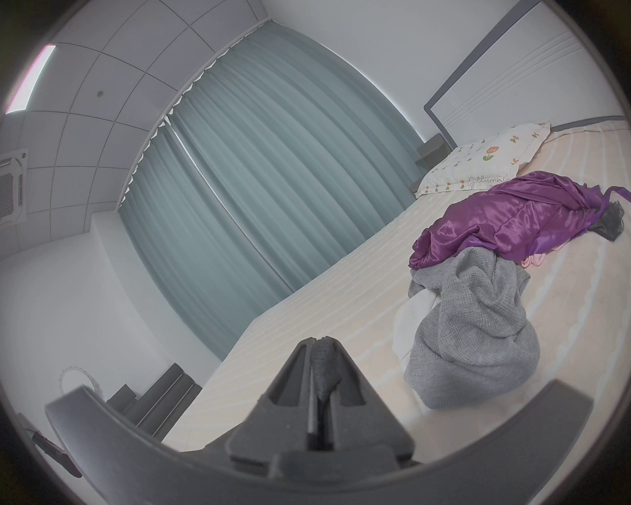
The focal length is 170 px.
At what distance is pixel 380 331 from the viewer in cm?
32.4

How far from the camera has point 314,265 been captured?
1.44 metres

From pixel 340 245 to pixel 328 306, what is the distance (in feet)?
2.71

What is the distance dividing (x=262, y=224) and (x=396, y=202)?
1133mm

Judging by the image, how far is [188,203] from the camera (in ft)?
4.74

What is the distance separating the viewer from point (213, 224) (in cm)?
147.3

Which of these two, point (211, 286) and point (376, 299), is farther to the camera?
point (211, 286)

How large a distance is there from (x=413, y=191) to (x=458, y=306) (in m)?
1.40

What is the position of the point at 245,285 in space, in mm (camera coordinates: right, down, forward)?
(-677, 324, 1576)

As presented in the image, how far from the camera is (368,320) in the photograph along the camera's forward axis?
1.255ft

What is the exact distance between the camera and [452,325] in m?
0.14

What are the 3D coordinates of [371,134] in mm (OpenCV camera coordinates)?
(451, -951, 1173)

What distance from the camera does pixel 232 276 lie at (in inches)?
62.08

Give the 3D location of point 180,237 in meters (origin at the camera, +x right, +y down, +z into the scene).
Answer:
(-1.456, -0.158, 1.542)

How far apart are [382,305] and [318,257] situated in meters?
1.03

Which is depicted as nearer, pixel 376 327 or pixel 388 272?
pixel 376 327

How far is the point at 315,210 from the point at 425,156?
995 mm

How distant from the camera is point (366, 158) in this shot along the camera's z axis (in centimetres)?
121.9

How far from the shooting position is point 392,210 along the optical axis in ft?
4.24

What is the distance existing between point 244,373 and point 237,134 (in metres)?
1.71

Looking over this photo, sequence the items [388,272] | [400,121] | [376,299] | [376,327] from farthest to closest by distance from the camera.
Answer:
[400,121]
[388,272]
[376,299]
[376,327]

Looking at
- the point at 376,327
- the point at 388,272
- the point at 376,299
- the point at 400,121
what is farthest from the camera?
the point at 400,121

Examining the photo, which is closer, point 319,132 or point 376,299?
point 376,299
